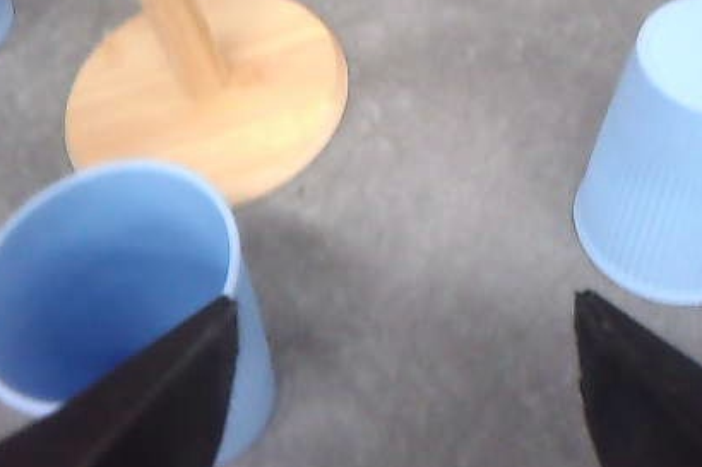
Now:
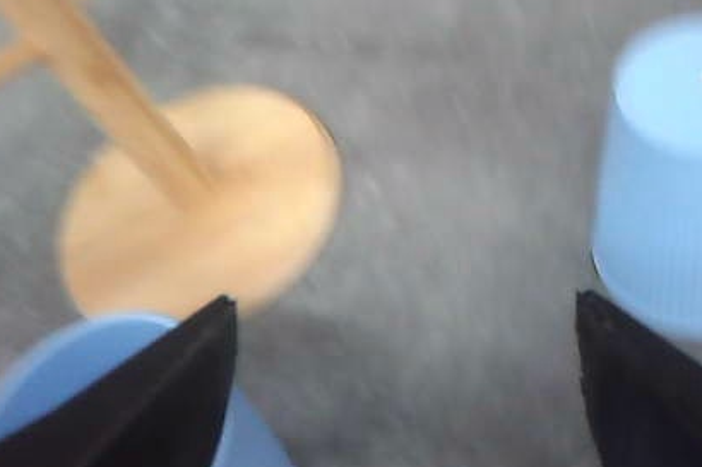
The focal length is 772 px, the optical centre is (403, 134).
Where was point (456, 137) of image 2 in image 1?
[462, 79]
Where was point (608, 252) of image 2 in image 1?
[592, 208]
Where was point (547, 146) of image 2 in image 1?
[547, 103]
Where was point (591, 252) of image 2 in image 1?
[573, 210]
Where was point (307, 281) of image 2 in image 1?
[299, 187]
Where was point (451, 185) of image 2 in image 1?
[450, 123]
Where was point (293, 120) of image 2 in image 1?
[309, 34]
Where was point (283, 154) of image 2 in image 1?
[294, 64]
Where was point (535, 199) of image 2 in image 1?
[528, 150]
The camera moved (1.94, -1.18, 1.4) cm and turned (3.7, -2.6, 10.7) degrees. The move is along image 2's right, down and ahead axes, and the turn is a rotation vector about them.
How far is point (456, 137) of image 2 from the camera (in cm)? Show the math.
In image 1: (462, 79)
Lens distortion: small
With the camera's turn undone = (462, 79) rotated by (-3.7, 2.6, -10.7) degrees = (490, 115)
Disparity in x = 490 - 456 = 34 px
Pixels from centre = 490 - 403 = 87 px
Depth = (focal length × move right - pixels from centre × move ahead) / disparity = (772 × 1.94 - 87 × 1.4) / 34 = (1497.68 - 121.8) / 34 = 1375.88 / 34 = 40.5 cm
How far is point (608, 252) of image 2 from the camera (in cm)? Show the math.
In image 1: (592, 208)
Lens distortion: small
With the camera's turn undone = (592, 208) rotated by (-3.7, 2.6, -10.7) degrees = (646, 219)
Disparity in x = 646 - 608 = 38 px
Pixels from centre = 646 - 403 = 243 px
Depth = (focal length × move right - pixels from centre × move ahead) / disparity = (772 × 1.94 - 243 × 1.4) / 38 = (1497.68 - 340.2) / 38 = 1157.48 / 38 = 30.5 cm
